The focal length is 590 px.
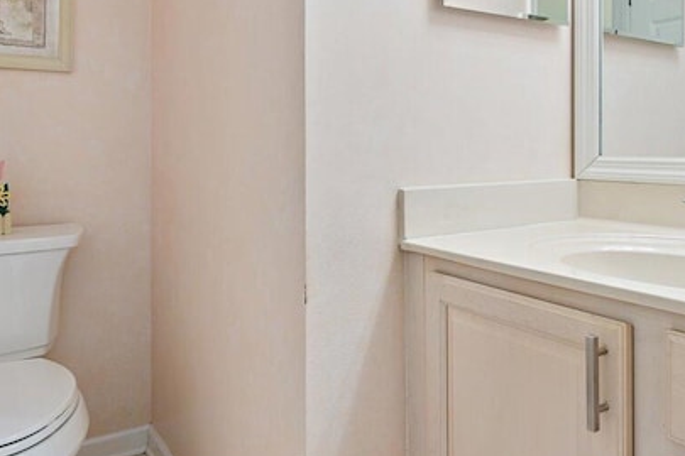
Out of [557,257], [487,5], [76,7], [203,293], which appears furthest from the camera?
[76,7]

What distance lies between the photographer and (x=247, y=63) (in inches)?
48.9

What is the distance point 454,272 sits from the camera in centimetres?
108

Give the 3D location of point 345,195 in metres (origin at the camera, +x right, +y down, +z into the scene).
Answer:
(0.01, -0.06, 1.10)

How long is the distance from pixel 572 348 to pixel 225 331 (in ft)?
2.66

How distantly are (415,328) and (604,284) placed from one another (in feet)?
1.46

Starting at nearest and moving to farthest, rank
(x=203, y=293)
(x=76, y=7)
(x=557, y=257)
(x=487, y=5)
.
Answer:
(x=557, y=257) < (x=487, y=5) < (x=203, y=293) < (x=76, y=7)

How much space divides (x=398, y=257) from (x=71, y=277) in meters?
1.16

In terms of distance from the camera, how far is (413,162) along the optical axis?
46.8 inches

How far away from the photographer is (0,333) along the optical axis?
1566mm

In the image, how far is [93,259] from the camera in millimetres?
1866

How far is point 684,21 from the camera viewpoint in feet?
4.50

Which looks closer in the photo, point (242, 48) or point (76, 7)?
point (242, 48)

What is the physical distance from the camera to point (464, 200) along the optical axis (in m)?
1.24

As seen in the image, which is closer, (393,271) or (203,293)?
(393,271)

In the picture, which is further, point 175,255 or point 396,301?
point 175,255

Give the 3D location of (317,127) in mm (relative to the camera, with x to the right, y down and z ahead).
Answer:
(-46, -181, 1057)

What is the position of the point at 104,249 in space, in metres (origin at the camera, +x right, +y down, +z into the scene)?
(-0.76, 0.07, 1.88)

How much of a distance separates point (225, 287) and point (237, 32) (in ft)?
1.90

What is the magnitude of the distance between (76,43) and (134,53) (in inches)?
6.8

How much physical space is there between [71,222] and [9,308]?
34 centimetres

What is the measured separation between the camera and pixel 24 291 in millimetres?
1582

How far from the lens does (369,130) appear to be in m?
1.13
